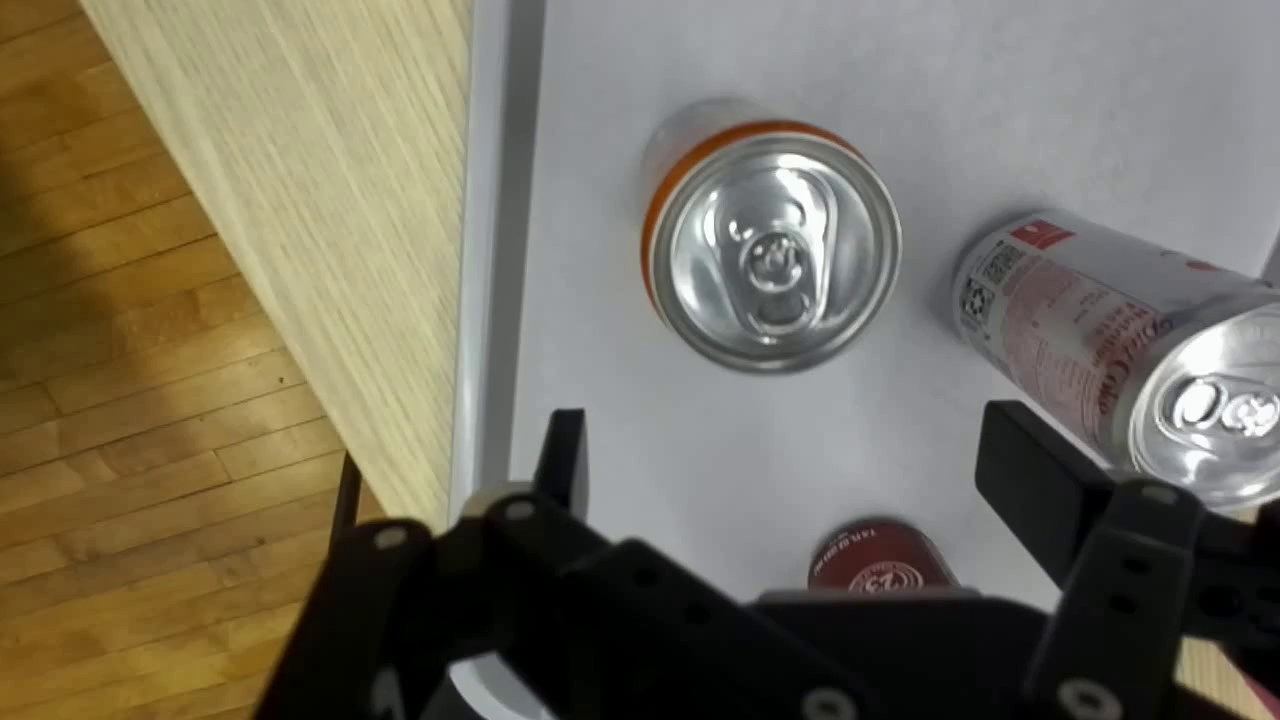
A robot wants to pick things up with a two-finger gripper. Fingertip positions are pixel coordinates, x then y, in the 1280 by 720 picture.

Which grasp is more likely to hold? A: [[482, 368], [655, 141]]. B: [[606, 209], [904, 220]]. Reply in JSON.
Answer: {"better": "B", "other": "finger_hits_object"}

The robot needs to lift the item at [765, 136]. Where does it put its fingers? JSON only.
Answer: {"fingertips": [[627, 319], [892, 142]]}

